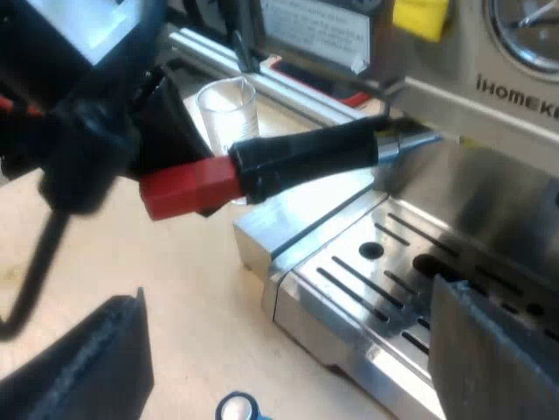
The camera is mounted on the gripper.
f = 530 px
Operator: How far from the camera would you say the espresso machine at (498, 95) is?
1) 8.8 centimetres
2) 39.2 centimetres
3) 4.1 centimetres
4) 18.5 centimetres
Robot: 4)
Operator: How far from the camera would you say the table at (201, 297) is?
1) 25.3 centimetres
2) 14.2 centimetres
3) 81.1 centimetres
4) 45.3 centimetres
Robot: 4)
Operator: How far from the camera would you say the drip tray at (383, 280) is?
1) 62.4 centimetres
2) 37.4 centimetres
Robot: 2)
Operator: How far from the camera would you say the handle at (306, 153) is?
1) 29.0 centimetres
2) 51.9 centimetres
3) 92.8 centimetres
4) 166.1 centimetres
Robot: 1)
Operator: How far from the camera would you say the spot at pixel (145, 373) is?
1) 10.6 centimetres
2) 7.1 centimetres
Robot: 1)
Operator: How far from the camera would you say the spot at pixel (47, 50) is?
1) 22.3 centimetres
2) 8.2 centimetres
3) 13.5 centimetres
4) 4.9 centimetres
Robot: 1)
